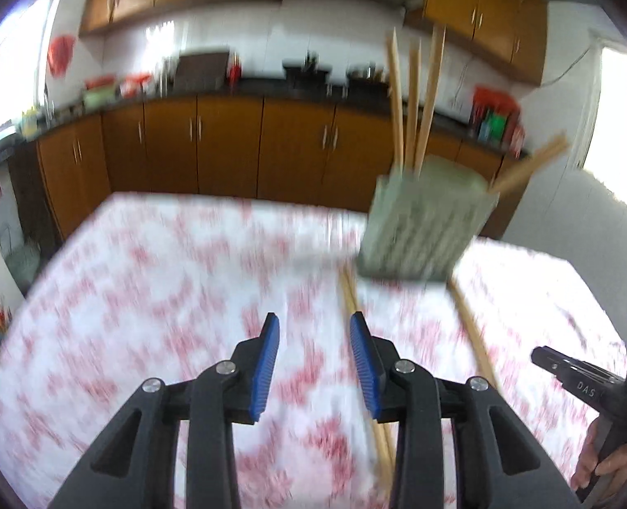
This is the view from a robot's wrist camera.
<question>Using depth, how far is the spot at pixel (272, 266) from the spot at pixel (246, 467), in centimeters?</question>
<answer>Estimated: 20.9cm.</answer>
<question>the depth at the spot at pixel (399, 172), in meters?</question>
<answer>Roughly 0.206m.</answer>
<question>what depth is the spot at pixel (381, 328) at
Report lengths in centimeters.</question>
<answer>I'd estimate 24.0cm.</answer>
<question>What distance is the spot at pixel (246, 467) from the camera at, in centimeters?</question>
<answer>Roughly 12.2cm from the viewpoint.</answer>
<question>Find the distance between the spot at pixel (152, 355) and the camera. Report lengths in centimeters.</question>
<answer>Around 17.2cm.</answer>
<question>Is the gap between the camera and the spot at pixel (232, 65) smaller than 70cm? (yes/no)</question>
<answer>No</answer>
